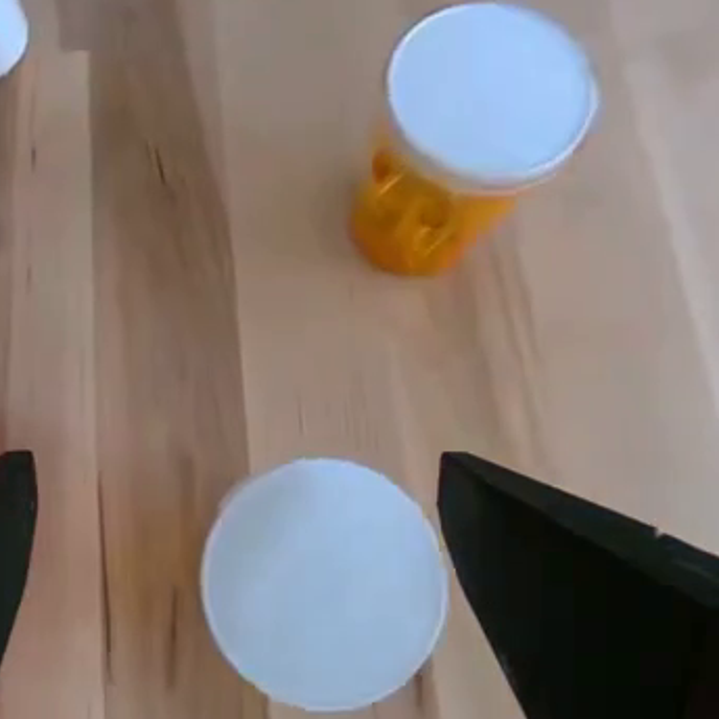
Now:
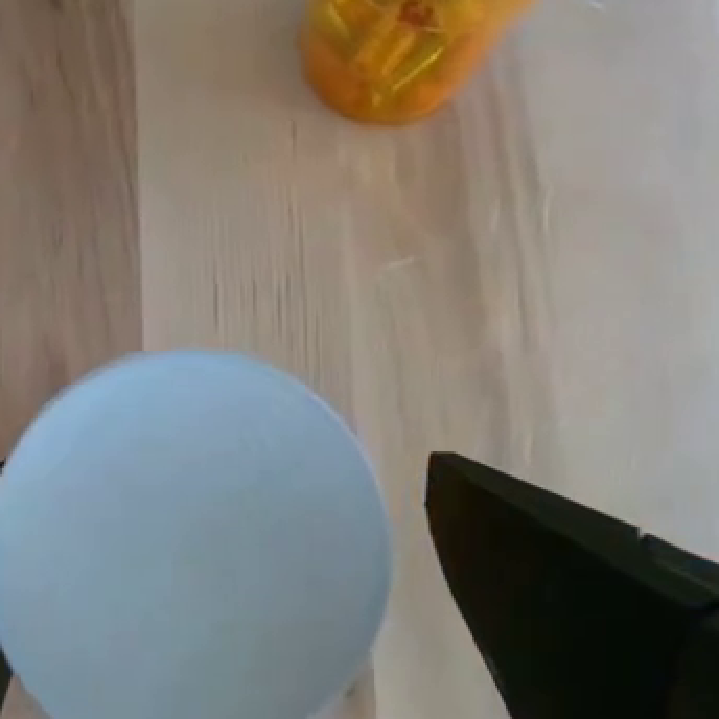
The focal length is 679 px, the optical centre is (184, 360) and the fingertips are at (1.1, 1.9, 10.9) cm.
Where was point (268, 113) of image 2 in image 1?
[331, 277]
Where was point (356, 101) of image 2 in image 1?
[395, 264]
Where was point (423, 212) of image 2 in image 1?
[448, 338]
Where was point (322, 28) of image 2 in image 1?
[367, 213]
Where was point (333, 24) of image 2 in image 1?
[375, 211]
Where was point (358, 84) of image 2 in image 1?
[396, 253]
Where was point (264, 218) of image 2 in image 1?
[332, 349]
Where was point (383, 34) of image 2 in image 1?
[413, 224]
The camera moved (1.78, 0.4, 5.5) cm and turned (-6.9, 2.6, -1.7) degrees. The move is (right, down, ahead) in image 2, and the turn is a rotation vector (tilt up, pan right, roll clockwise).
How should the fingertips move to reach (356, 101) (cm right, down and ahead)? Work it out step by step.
In image 1: (395, 264)
Lens distortion: small
Corrected for the turn = (395, 264) rotated by (6.9, -2.6, 1.7) degrees = (370, 187)
Parallax in y = 187 - 101 = 86 px
Pixels from centre = 187 - 360 = -173 px
Depth = (focal length * move down - pixels from centre * move ahead) / parallax = (679 * 0.4 - (-173) * 5.5) / 86 = (271.6 - (-951.5)) / 86 = 1223.1 / 86 = 14.2 cm
Right of the camera = (x - centre x) * depth / focal length = (356 - 184) * 14.2 / 679 = 3.6 cm
Down from the camera = (y - centre y) * depth / focal length = (101 - 360) * 14.2 / 679 = -5.4 cm
Offset = (right, down, depth) - fingertips = (3.6, -5.4, 14.2) - (1.1, 1.9, 10.9) = (2.5, -7.3, 3.3) cm
Between the fingers? no
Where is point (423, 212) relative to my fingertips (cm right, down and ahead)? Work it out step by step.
In image 1: (448, 338)
Lens distortion: small
Corrected for the turn = (448, 338) rotated by (6.9, -2.6, 1.7) degrees = (417, 264)
Parallax in y = 264 - 212 = 52 px
Pixels from centre = 264 - 360 = -96 px
Depth = (focal length * move down - pixels from centre * move ahead) / parallax = (679 * 0.4 - (-96) * 5.5) / 52 = (271.6 - (-528)) / 52 = 799.6 / 52 = 15.4 cm
Right of the camera = (x - centre x) * depth / focal length = (423 - 184) * 15.4 / 679 = 5.4 cm
Down from the camera = (y - centre y) * depth / focal length = (212 - 360) * 15.4 / 679 = -3.4 cm
Offset = (right, down, depth) - fingertips = (5.4, -3.4, 15.4) - (1.1, 1.9, 10.9) = (4.3, -5.3, 4.5) cm
Between the fingers? no
